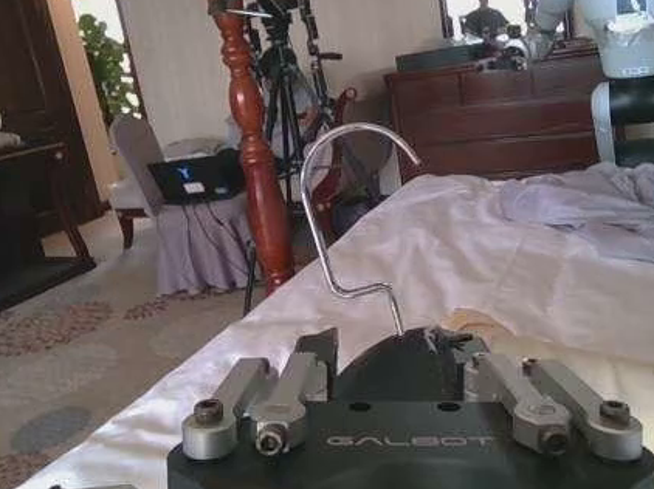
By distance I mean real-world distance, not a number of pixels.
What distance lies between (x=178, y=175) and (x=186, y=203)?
0.140m

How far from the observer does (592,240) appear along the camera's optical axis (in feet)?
3.458

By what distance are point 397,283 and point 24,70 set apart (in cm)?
457.6

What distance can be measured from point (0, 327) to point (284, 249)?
2166 millimetres

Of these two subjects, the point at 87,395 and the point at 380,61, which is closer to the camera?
the point at 87,395

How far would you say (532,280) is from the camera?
962 millimetres

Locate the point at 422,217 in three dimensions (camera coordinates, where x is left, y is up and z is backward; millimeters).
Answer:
(-222, 64, -1397)

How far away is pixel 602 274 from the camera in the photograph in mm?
945

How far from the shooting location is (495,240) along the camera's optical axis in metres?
1.179

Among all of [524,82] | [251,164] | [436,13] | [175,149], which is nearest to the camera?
[251,164]

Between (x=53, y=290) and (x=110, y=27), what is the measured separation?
2.624 meters

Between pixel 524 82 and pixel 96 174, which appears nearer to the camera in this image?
pixel 524 82

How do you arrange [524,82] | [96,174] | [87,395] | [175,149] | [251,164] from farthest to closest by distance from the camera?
[96,174]
[175,149]
[524,82]
[87,395]
[251,164]

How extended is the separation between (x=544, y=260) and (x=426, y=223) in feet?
1.173

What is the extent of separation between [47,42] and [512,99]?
3.727m

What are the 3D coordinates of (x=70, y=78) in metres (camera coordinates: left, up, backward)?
(2.114, 1.382, -5.049)

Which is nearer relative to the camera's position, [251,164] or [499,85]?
[251,164]

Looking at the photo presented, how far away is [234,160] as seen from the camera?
305.6 centimetres

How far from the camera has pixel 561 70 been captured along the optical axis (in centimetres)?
279.2

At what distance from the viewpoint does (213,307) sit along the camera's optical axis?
2.828 metres

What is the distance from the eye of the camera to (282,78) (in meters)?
2.142

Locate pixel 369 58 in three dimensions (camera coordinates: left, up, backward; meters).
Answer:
(-0.264, 1.152, -3.674)

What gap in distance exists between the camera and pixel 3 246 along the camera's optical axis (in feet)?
12.085
